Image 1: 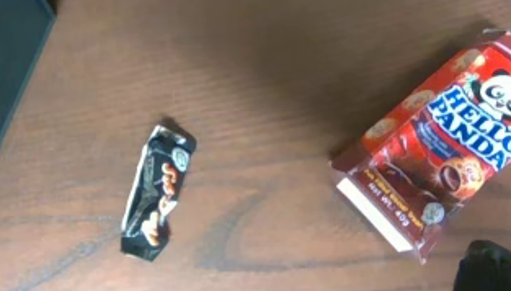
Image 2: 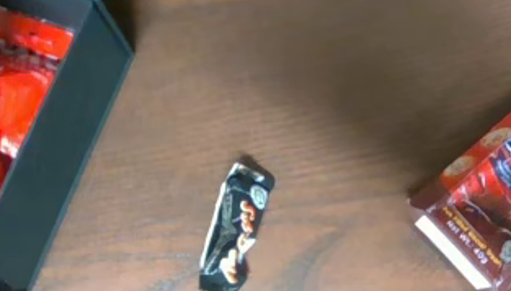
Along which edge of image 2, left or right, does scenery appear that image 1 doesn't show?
left
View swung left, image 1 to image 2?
yes
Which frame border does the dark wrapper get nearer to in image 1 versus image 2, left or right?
left
